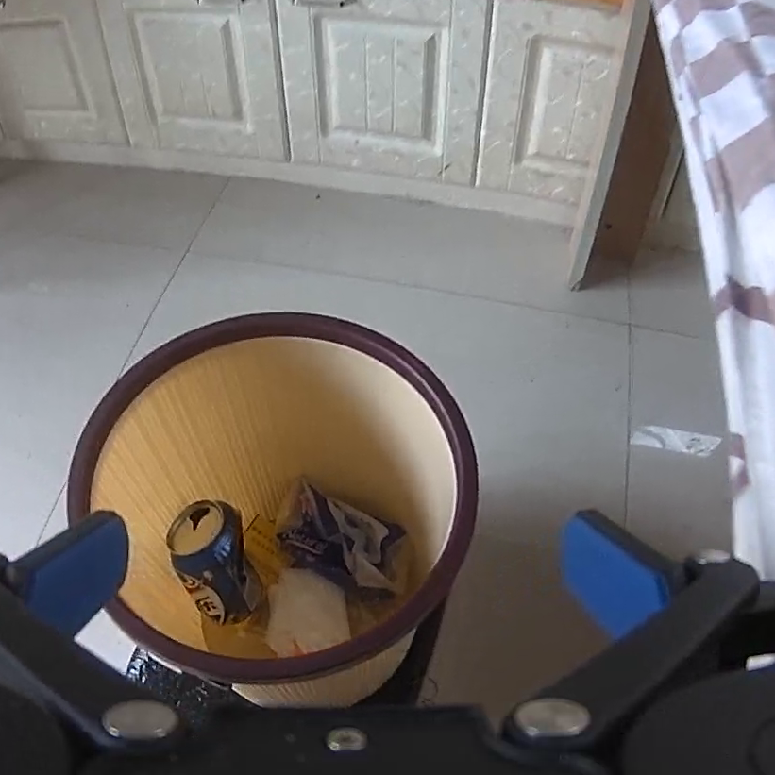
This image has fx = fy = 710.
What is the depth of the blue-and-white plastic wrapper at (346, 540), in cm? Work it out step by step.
True size ≈ 6.5 cm
Edges: (328, 579), (361, 511)
Apparent size = √((361 - 328)² + (579 - 511)²) = 76 px
Depth = focal length · true size / apparent size = 710 · 6.5 / 76 = 60.7 cm
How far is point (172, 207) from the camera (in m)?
1.323
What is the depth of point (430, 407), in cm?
43.5
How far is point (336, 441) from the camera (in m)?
0.558
